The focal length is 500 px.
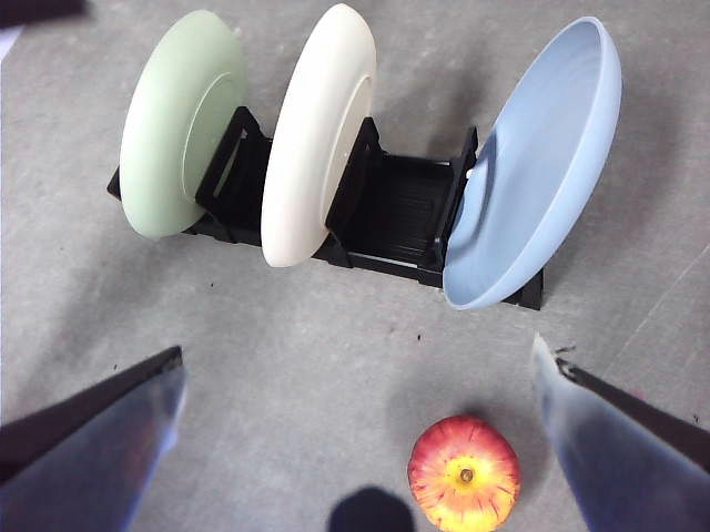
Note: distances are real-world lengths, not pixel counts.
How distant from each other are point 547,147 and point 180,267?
36.5cm

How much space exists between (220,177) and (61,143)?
326 mm

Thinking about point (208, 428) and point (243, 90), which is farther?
point (243, 90)

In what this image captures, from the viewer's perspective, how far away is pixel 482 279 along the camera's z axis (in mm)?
328

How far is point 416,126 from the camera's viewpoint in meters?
0.497

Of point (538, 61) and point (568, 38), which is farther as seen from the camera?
point (538, 61)

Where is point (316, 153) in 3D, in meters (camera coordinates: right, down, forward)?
(-0.029, -0.068, 0.307)

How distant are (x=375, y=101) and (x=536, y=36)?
170mm

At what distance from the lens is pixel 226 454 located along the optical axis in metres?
0.417

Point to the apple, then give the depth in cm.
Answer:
[464, 476], 30.4 cm

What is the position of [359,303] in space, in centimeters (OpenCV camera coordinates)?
(-0.3, 3.4, 43.8)

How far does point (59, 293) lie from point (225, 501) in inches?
12.09

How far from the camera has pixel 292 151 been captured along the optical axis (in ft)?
0.961

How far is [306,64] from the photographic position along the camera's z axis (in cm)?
29.2

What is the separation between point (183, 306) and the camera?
0.489m

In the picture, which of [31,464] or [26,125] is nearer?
[31,464]

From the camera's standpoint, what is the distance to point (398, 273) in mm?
432

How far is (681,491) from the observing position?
3.21 inches
